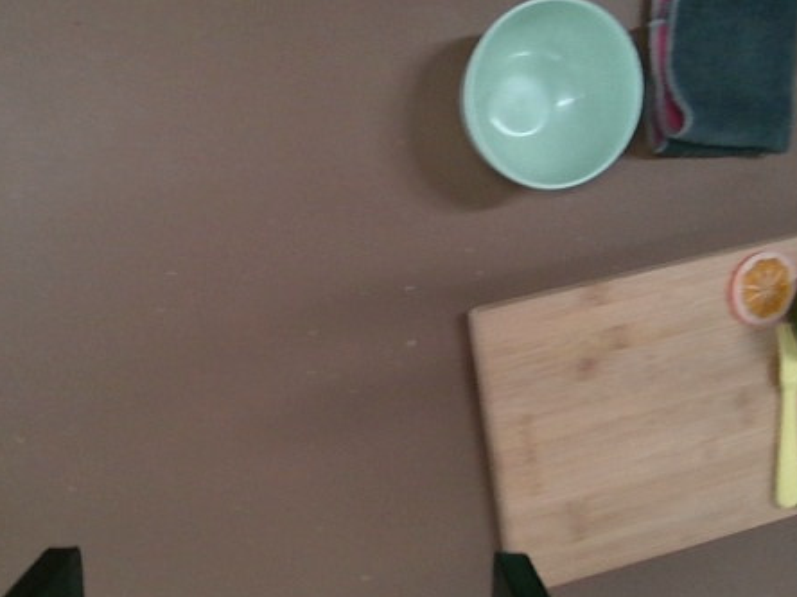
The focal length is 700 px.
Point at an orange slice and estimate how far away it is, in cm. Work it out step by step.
Location: (763, 282)
Opposite edges: (763, 251), (763, 325)
Size in pixels = 325 - 251 = 74 px
Actual size ≈ 5.7 cm
Depth = focal length · actual size / size in pixels = 700 · 5.7 / 74 = 53.9 cm
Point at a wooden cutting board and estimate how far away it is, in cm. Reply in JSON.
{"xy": [629, 395], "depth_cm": 53.5}
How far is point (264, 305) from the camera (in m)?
0.492
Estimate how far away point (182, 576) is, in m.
0.520
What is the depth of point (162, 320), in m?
0.483
